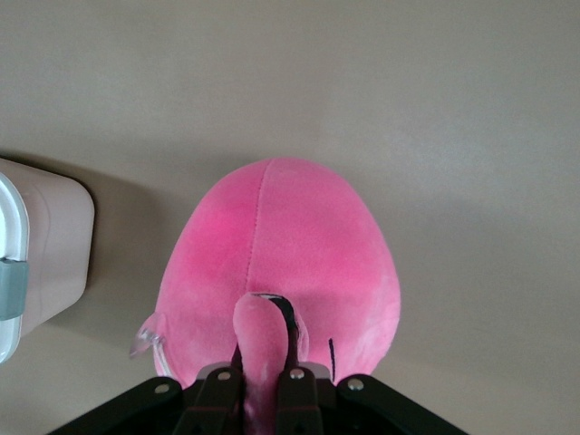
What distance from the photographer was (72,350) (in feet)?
1.825

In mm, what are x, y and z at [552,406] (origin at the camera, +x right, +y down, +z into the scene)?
(316, 228, 423)

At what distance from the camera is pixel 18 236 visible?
358 mm

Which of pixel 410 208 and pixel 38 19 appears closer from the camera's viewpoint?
pixel 410 208

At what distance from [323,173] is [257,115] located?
0.252m

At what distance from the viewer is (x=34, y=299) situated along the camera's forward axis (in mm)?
412

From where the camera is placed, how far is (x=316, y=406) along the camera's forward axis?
9.5 cm

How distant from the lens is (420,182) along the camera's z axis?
41.1cm

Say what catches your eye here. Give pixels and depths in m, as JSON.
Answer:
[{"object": "box", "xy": [41, 246], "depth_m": 0.396}, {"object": "toy", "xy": [282, 263], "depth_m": 0.178}]

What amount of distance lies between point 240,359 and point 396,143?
0.343 metres

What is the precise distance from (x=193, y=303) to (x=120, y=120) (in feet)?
1.296

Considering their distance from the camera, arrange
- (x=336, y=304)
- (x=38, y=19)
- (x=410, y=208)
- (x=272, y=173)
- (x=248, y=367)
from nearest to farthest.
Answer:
(x=248, y=367) → (x=336, y=304) → (x=272, y=173) → (x=410, y=208) → (x=38, y=19)

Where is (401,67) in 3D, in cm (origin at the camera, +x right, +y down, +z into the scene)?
(12.3, -17.1, 39.4)

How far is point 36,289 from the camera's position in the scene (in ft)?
1.339

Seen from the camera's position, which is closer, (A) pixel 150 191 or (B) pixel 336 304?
(B) pixel 336 304

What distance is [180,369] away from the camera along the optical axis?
0.533ft

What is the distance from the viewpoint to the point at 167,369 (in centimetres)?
16.3

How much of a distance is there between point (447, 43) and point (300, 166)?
0.285 metres
